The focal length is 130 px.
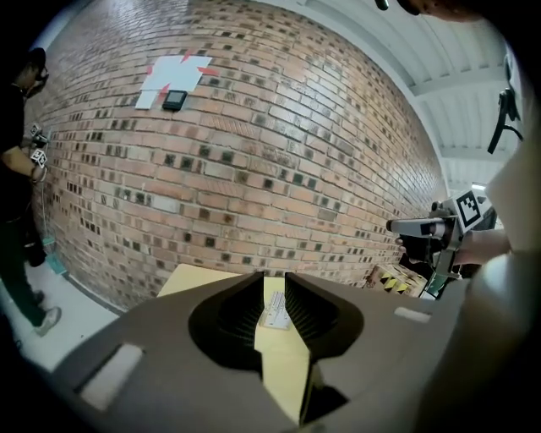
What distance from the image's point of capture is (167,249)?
467 mm

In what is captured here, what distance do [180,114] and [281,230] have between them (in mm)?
650

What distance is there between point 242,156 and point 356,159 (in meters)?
0.587

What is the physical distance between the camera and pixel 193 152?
414 millimetres

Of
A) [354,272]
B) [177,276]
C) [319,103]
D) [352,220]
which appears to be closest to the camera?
[177,276]

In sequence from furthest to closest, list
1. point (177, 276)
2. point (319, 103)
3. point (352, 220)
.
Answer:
point (352, 220), point (319, 103), point (177, 276)

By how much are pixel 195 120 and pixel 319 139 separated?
1.723ft

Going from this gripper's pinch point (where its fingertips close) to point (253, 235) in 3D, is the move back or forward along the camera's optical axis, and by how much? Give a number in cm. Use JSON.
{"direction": "forward", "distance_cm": 43.7}

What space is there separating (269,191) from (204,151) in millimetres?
297

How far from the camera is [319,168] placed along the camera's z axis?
546mm

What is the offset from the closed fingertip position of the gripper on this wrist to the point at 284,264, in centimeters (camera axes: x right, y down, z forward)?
(5.8, 21.0, 51.3)

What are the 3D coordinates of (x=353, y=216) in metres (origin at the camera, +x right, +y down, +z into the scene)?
(0.477, 0.023, 0.665)

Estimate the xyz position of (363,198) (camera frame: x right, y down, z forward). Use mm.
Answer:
(545, -87, 654)

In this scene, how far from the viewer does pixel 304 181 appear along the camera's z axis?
0.544 m

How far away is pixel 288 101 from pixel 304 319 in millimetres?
669

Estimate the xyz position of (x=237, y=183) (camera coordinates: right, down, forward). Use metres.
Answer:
(-0.134, -0.114, 0.482)

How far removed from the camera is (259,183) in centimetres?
50.3

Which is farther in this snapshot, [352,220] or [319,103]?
[352,220]

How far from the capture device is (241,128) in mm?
435

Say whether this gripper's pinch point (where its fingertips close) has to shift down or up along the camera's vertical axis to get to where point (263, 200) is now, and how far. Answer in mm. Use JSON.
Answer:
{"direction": "up", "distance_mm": 107}

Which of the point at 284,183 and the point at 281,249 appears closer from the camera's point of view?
the point at 284,183

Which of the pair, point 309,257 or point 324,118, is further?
point 309,257

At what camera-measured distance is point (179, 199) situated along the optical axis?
44.0 centimetres

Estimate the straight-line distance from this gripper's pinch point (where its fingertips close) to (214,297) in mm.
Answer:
65

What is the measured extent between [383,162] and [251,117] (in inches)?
32.85

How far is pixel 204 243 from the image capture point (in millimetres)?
505

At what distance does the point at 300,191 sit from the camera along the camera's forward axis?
0.551 meters
